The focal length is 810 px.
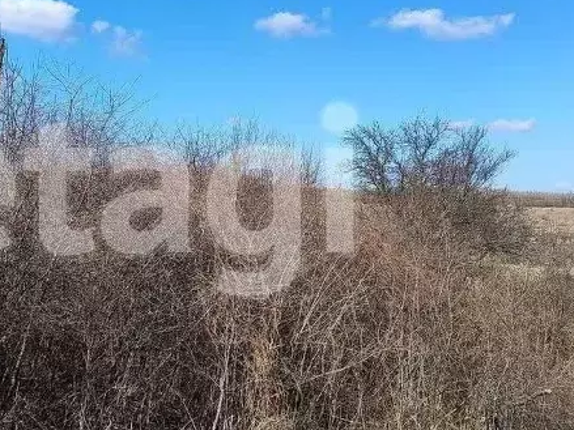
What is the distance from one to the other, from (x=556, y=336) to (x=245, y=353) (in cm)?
774

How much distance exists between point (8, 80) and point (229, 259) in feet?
10.1

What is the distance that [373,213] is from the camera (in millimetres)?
9208

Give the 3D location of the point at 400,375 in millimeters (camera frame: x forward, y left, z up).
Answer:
(6976, -906, -1323)

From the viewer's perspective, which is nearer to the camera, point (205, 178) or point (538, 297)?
point (205, 178)

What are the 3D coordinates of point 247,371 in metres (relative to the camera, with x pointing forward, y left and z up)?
(7.29, 0.36, -1.40)

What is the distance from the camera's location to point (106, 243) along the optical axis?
24.3 feet

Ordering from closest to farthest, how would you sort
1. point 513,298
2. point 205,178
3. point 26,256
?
1. point 26,256
2. point 205,178
3. point 513,298

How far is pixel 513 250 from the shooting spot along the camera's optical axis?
17.9 meters

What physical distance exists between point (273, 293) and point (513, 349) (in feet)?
6.59

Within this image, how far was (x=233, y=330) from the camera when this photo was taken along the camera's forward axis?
728 cm

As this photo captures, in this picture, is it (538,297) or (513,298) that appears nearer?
(513,298)

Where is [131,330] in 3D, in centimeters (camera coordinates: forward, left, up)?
(733, 142, -106)

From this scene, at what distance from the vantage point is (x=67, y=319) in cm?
719

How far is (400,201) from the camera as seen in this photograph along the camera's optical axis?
39.9 feet

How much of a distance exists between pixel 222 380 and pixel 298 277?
1.19 meters

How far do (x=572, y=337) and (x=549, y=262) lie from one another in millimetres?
1740

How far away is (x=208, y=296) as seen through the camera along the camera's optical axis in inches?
290

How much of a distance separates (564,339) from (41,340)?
946 cm

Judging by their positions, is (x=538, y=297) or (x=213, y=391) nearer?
(x=213, y=391)

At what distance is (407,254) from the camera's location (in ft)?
25.8

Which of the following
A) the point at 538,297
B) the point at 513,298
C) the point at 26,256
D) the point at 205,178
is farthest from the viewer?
the point at 538,297

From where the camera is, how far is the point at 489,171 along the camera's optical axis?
84.8ft
